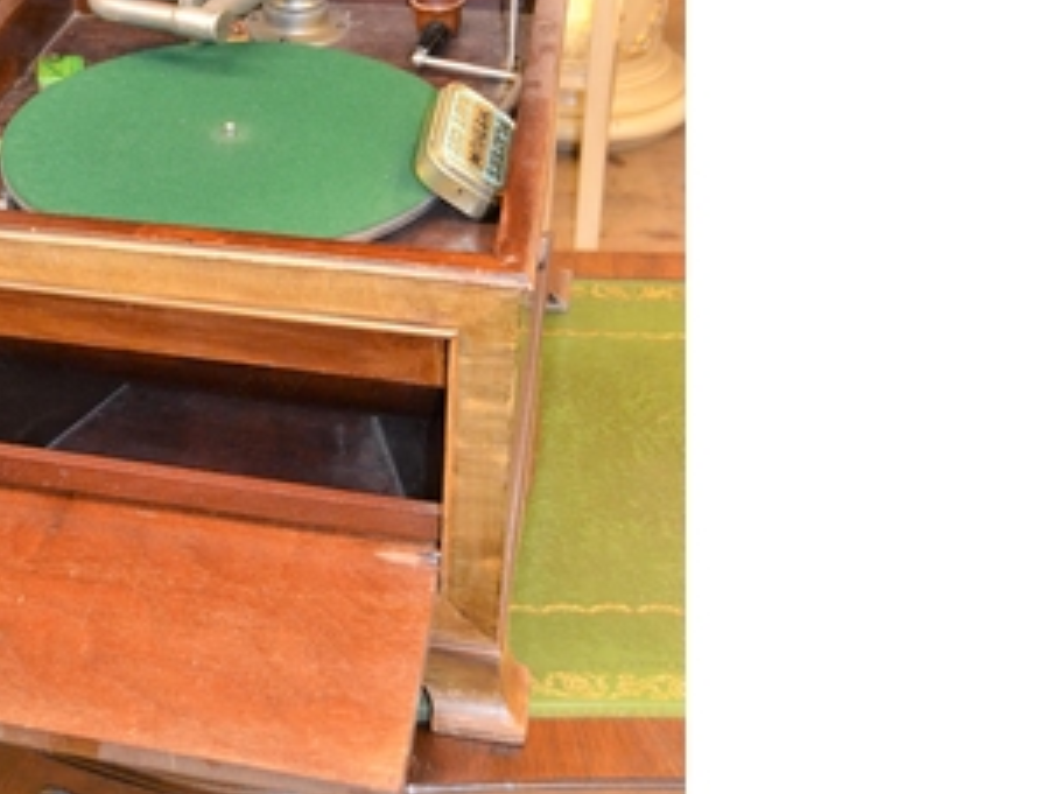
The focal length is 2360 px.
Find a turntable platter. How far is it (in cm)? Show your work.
Location: (229, 141)
Opposite edges: (5, 141), (414, 141)
Size in the image = 414 − 5 = 409 px
Real size ≈ 23.1 cm
Distance = focal length × real size / size in the image = 2360 × 23.1 / 409 = 133.3 cm
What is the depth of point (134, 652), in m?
1.184
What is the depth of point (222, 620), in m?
1.200
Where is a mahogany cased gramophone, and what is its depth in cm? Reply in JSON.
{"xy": [232, 57], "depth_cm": 143.4}
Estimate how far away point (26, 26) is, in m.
1.475
